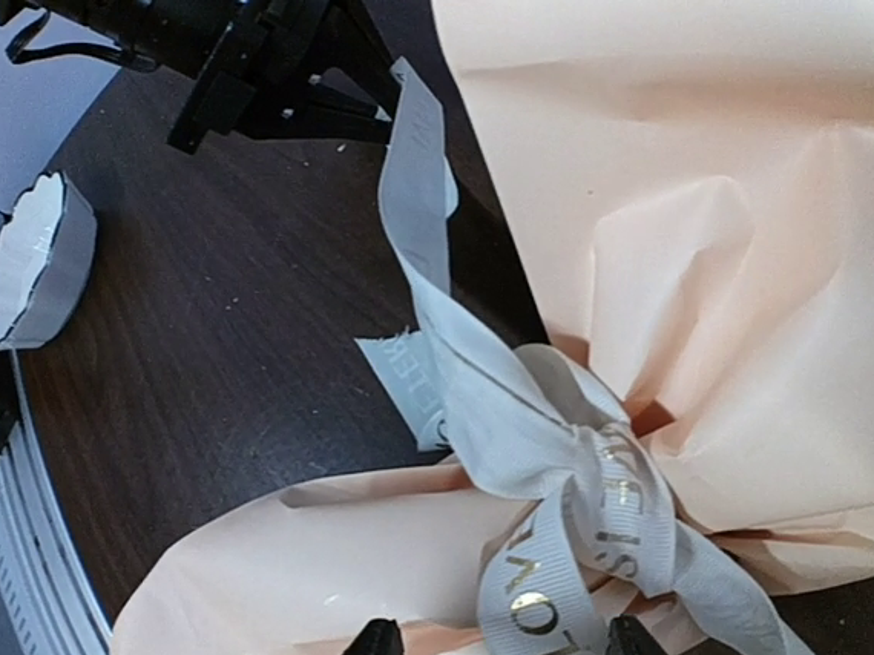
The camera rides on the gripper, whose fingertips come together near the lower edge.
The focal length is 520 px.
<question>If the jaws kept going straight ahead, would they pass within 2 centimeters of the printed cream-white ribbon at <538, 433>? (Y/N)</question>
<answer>N</answer>
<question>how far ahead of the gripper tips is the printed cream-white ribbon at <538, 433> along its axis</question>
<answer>25 millimeters</answer>
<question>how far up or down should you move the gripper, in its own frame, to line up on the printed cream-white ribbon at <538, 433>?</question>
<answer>34 millimeters up</answer>
